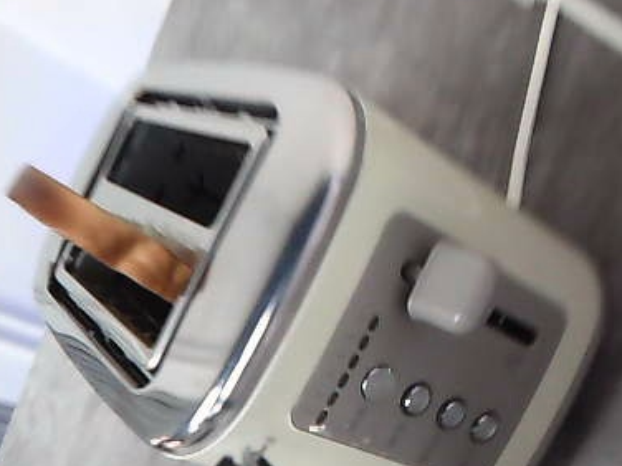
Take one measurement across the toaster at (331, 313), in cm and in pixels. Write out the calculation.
True size: about 27.0 cm
Edge pixels: (80, 170), (548, 438)
Size in pixels = sqrt((548 - 80)^2 + (438 - 170)^2) = 539 px
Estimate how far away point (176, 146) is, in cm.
34.0
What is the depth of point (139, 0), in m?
1.18
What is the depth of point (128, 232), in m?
0.30
